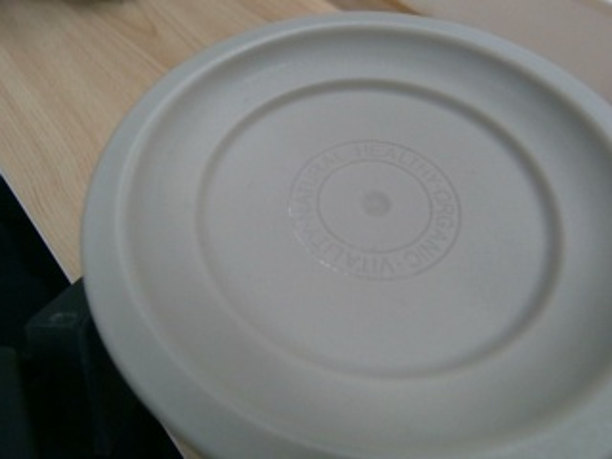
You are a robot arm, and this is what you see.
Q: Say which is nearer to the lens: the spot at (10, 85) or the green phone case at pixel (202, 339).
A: Green phone case not found.
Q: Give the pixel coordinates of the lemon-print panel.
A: Not in view.
